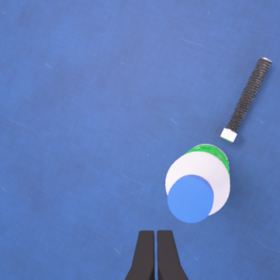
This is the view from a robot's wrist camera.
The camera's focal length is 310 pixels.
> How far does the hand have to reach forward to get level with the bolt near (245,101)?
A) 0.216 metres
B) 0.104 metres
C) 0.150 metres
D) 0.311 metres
A
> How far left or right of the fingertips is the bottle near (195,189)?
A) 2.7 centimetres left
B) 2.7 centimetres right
B
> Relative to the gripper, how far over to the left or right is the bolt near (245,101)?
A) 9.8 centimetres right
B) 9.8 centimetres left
A
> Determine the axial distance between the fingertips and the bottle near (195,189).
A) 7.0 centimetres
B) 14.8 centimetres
A
